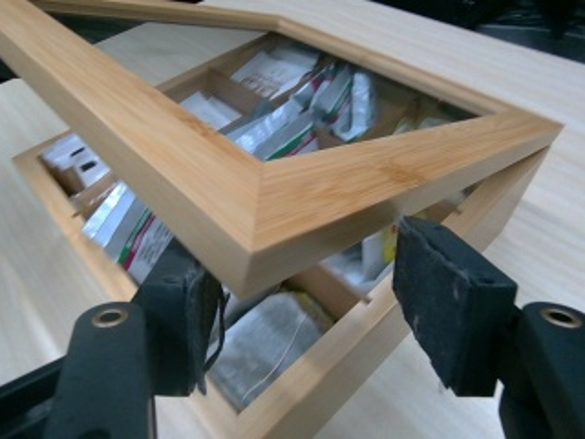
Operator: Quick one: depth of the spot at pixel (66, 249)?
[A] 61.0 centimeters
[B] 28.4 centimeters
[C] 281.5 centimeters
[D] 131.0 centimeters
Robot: B
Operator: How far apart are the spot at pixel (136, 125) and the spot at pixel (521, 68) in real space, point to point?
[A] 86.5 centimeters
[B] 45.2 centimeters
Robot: B
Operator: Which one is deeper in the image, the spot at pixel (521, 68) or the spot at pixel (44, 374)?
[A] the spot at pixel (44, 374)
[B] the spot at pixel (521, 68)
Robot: B
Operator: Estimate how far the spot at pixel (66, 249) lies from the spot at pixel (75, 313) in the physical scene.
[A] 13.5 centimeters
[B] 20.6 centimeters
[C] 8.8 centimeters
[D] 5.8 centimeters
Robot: D
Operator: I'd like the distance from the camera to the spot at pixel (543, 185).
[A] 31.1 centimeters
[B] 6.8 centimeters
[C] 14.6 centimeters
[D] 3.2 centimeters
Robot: A
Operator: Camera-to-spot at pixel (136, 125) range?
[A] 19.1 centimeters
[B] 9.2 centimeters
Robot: B
